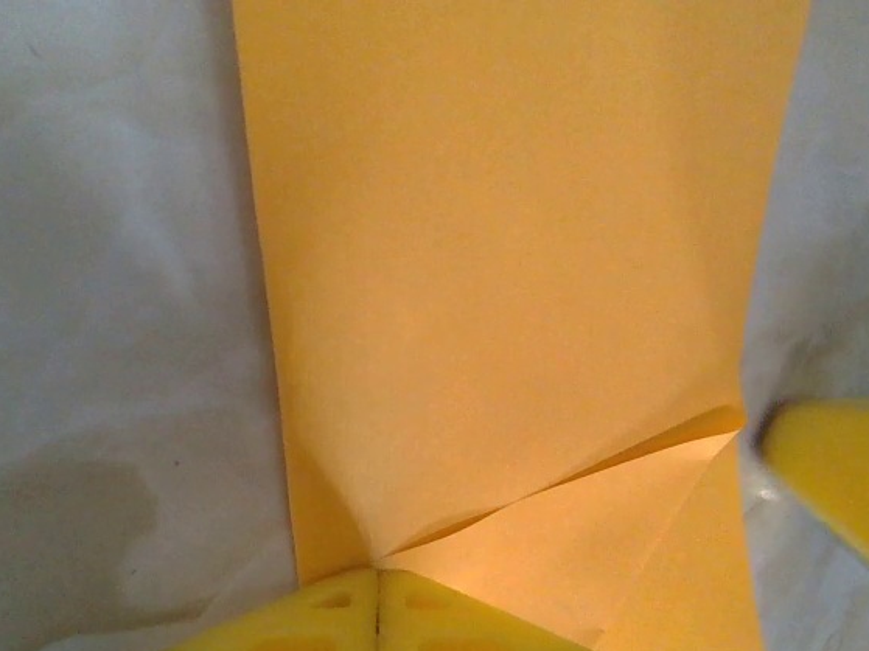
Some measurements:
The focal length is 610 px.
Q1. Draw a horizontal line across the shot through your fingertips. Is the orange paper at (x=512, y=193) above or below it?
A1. Above.

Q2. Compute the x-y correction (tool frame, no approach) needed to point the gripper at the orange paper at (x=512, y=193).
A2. Right 1.8 centimeters, then up 5.8 centimeters.

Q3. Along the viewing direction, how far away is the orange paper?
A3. About 8.5 centimeters.

